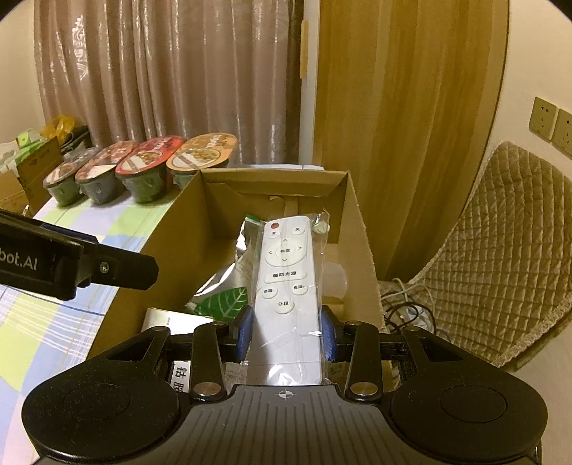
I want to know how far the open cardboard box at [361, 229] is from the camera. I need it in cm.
Roughly 26.2 centimetres.
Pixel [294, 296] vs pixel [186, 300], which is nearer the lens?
Pixel [294, 296].
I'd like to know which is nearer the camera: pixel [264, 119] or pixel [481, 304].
Pixel [481, 304].
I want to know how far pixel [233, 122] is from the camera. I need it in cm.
Roughly 137.4 centimetres.
